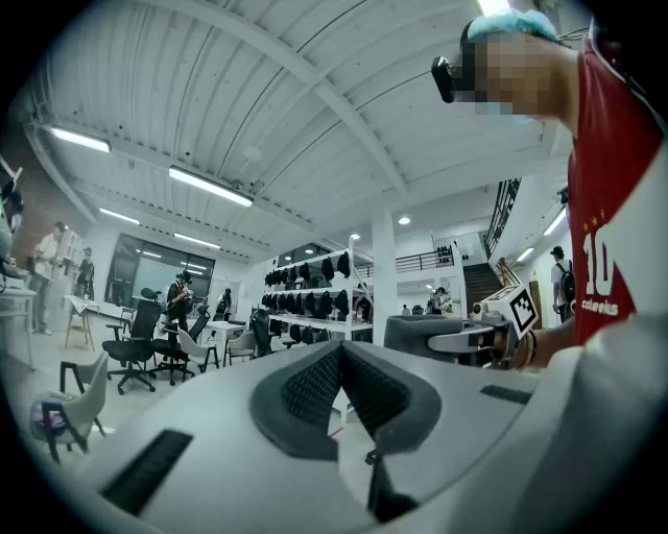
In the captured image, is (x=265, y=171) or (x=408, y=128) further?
(x=265, y=171)

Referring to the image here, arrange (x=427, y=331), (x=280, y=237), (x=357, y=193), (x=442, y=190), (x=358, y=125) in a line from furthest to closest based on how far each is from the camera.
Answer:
(x=280, y=237) > (x=357, y=193) > (x=442, y=190) > (x=358, y=125) > (x=427, y=331)

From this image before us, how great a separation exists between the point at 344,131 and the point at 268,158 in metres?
0.98

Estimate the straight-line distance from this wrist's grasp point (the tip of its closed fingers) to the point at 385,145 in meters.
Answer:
2.03

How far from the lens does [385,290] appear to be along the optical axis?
6.131 feet

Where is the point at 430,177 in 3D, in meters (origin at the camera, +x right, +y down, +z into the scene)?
(1.291, -1.202, 1.831)

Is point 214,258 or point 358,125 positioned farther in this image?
point 214,258

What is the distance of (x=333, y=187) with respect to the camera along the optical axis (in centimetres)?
219.1

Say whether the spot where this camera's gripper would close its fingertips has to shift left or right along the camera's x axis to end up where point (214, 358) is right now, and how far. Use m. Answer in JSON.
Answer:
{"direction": "left", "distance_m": 1.513}

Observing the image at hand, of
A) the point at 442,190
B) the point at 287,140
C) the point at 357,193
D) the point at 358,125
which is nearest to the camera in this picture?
the point at 358,125

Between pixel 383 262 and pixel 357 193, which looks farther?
pixel 357 193

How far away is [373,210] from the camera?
236.7 cm

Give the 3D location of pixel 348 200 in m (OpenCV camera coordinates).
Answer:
(0.179, -1.049, 2.477)

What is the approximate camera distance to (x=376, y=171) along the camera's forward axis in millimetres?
1861

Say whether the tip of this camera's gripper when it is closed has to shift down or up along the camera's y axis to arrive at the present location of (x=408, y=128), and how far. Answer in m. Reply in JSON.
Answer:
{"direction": "up", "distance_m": 1.468}

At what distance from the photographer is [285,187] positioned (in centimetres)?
217.7

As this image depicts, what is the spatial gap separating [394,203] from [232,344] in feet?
10.17

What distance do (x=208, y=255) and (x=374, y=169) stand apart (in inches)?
212.59

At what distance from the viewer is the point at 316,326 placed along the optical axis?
1746 mm

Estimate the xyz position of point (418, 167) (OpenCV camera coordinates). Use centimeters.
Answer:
(104.6, -126.0, 171.8)

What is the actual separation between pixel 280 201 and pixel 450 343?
112.70 inches

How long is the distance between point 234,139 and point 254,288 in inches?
177.30

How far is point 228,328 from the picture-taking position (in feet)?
7.09

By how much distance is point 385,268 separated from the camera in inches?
76.76

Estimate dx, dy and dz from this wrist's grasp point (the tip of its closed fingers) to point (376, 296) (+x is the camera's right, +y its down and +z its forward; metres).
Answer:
(0.469, 0.344, 1.757)

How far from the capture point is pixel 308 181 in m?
2.09

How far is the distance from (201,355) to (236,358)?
166.4 centimetres
